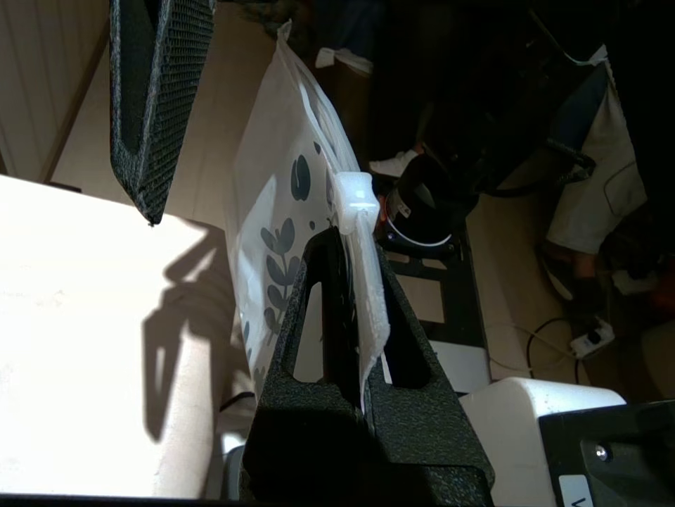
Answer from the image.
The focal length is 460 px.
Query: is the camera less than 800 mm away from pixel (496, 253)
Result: No
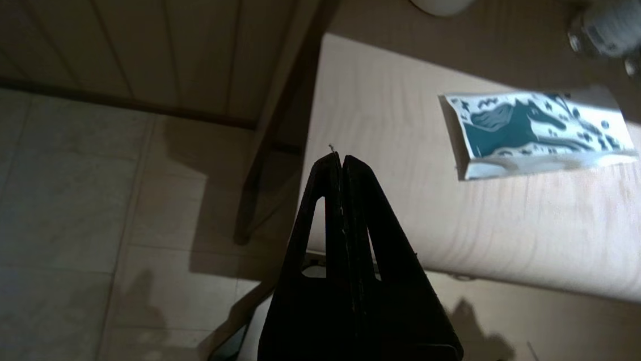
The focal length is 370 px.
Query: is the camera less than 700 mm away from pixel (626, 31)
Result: Yes
